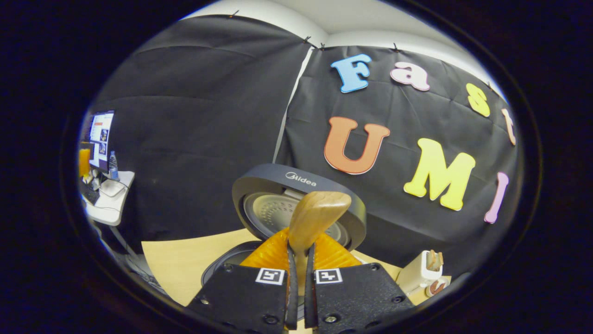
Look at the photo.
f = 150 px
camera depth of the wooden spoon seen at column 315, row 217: 89 millimetres.
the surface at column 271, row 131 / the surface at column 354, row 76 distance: 629 millimetres.
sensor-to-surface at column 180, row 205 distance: 756 millimetres.
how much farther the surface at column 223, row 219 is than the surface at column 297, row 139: 159 millimetres.
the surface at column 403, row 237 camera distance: 497 millimetres.
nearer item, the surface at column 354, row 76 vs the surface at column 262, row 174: The surface at column 262, row 174.
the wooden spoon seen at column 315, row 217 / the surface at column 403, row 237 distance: 709 millimetres.
